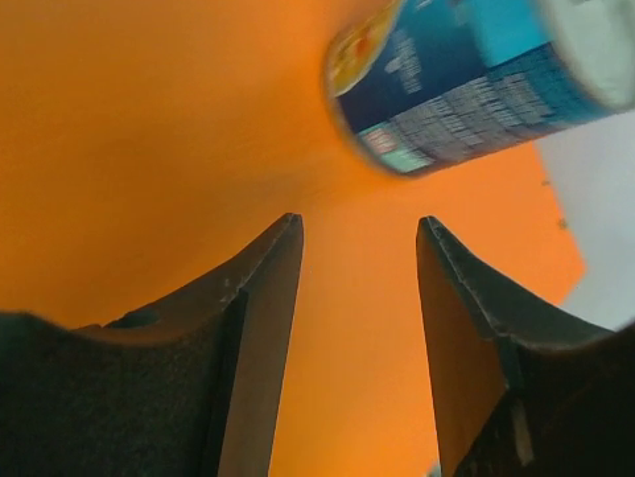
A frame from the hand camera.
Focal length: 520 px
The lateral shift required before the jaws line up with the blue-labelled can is fifty-three millimetres to the right.
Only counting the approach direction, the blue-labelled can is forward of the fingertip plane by fifty-five millimetres.
